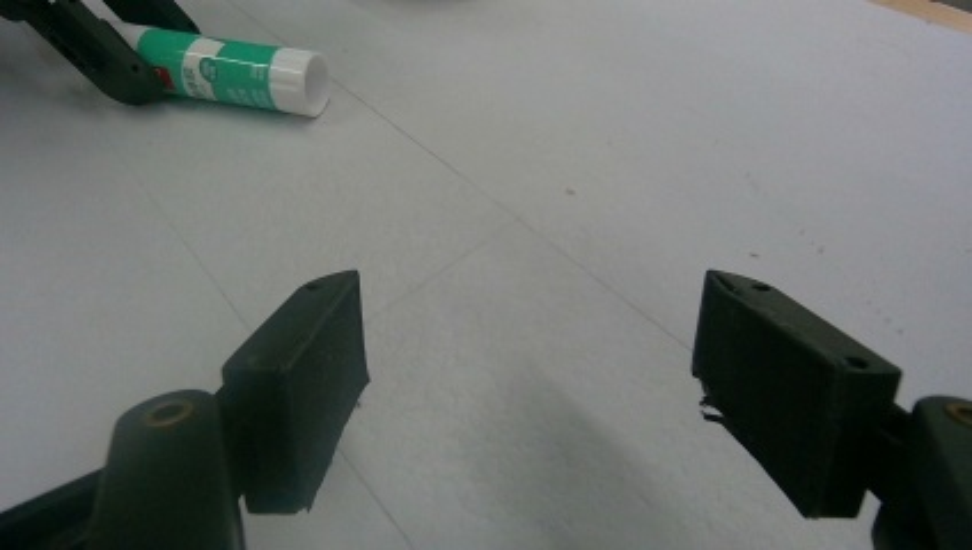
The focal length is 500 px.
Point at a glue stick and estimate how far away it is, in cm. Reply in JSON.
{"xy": [241, 74], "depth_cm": 19.8}
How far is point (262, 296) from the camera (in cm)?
15.5
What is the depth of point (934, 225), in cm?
19.1
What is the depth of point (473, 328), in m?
0.15
